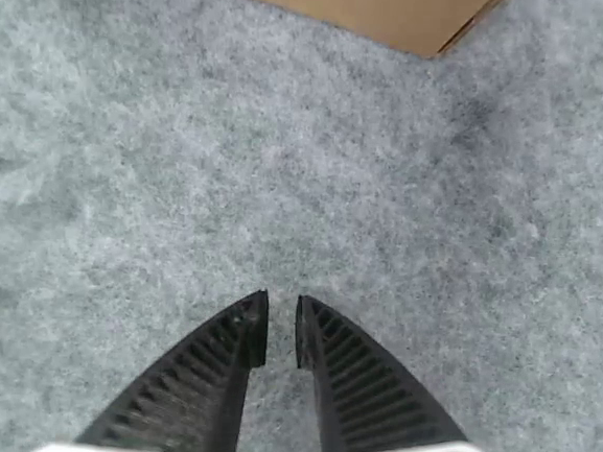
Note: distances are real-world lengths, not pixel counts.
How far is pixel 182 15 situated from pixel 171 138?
0.131 ft

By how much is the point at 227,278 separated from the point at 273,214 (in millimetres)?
25

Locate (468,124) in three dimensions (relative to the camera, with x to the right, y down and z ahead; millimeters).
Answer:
(58, -35, 165)

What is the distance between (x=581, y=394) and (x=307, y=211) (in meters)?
0.112

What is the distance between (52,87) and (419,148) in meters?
0.119

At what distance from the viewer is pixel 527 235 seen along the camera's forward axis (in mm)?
165

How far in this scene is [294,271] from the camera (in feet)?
0.501

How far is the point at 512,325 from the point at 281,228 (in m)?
0.085

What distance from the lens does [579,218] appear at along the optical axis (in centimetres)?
16.8

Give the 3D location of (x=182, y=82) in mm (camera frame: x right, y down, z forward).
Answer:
(-38, -46, 152)

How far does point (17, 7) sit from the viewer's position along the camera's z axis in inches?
5.73

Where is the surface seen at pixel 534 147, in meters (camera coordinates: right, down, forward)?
(0.082, -0.028, 0.168)

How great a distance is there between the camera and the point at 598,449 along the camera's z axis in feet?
0.526

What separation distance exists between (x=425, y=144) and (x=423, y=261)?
40mm

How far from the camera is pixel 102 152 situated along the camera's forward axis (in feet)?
0.482

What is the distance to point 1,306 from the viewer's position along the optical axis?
13.8cm

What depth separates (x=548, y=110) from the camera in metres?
0.169

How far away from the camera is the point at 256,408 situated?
0.479ft
